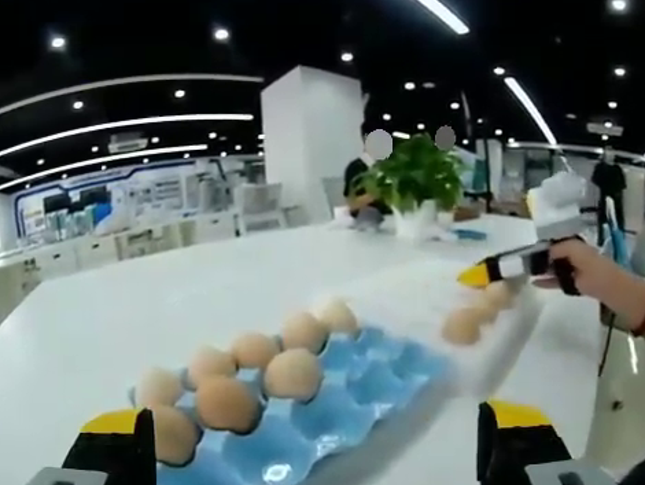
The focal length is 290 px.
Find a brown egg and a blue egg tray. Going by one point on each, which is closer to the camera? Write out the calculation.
Brown egg: at (303, 331), depth: about 26.5 cm
Blue egg tray: at (376, 370), depth: about 21.9 cm
Depths: 21.9 < 26.5
Answer: blue egg tray
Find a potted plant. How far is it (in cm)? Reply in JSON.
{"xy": [416, 180], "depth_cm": 79.5}
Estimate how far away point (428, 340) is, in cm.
25.4
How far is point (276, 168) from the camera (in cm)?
399.4
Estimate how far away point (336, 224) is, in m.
1.264
